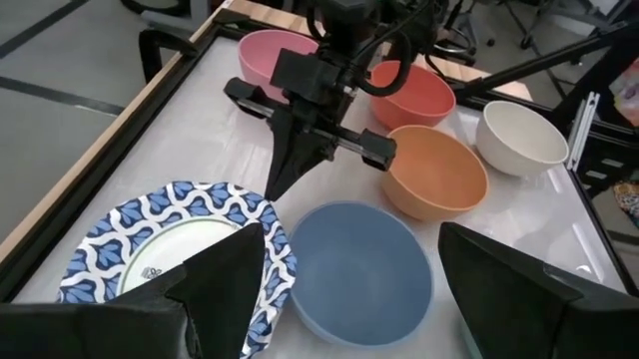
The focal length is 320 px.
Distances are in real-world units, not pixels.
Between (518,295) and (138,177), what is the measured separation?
43.3 centimetres

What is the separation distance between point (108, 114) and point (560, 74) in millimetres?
3468

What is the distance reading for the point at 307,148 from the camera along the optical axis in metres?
0.318

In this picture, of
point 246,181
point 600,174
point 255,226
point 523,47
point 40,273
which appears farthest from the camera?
point 523,47

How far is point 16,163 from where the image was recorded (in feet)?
4.167

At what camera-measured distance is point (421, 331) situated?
36.6 centimetres

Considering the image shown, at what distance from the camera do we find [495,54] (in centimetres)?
293.7

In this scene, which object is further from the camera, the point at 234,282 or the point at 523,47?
the point at 523,47

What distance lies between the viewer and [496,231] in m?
0.495

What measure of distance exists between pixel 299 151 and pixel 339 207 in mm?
87

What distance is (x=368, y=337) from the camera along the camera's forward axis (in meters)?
0.309

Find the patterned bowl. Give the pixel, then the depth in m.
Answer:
[150, 269], 0.311 m

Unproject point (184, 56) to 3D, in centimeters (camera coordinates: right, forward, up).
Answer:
(-24.1, 56.1, 21.9)

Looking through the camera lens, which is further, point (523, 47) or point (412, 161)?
point (523, 47)

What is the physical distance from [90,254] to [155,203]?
0.227 feet

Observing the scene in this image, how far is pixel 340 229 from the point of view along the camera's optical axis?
0.378 m

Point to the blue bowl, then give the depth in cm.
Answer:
(360, 269), 38.4 cm

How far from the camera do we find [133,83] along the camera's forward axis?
172.7cm

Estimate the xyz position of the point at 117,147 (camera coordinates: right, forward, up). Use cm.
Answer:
(-26.3, 41.2, 4.4)
